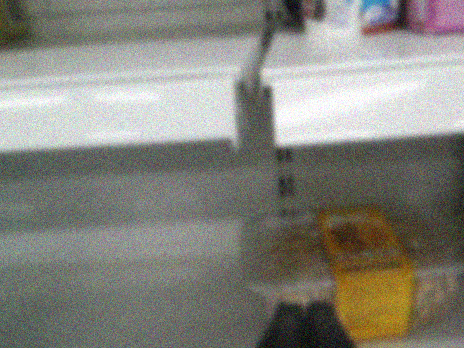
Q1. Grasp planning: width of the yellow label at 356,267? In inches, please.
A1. Around 2.9 in, I'd say.

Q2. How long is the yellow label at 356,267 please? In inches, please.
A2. It comes to about 5.9 in.

